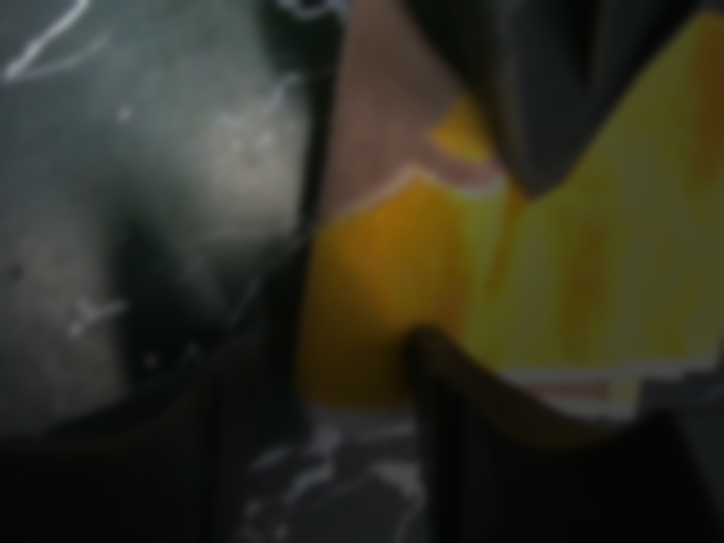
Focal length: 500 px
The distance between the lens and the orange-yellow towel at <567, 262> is 0.169 m.
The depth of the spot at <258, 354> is 0.140 m.
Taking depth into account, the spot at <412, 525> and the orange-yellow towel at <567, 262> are 0.109 m apart.
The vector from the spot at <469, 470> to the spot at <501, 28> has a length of 0.077 m.
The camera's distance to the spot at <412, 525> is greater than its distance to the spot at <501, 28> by 0.091 m.
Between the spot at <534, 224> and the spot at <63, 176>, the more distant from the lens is the spot at <534, 224>.
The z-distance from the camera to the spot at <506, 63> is 0.099 m.
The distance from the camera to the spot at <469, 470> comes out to 0.079 m.
